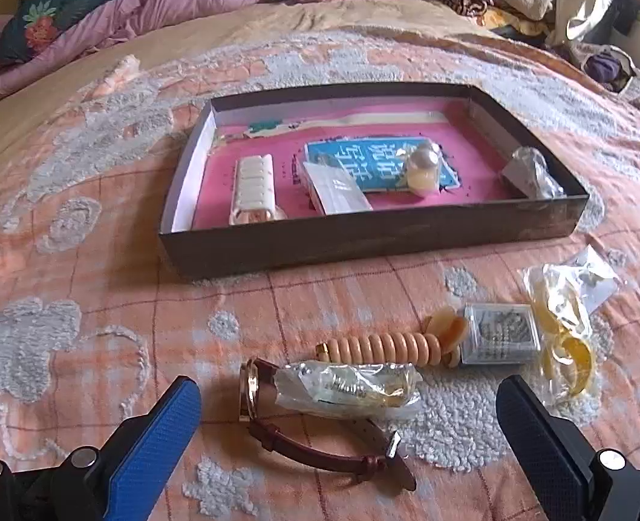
Which one is deeper in the image, the spot at pixel [322, 189] or the spot at pixel [78, 411]? Reply in plain English. The farther one is the spot at pixel [322, 189].
Who's closer to the camera, the spot at pixel [242, 404] or the spot at pixel [543, 166]? Reply in plain English. The closer one is the spot at pixel [242, 404].
Given the spot at pixel [469, 100] and the spot at pixel [626, 250], return the one closer to the camera. Reply in plain English. The spot at pixel [626, 250], it seems.
How far away from the viewer does the spot at pixel [84, 145] sit in millimeters? Reply in plain English. About 412 mm from the camera.
Estimate the true distance between the spot at pixel [543, 166] and the spot at pixel [469, 100]. (Unit: millimeters) Reply in plain English. Close to 168 mm.
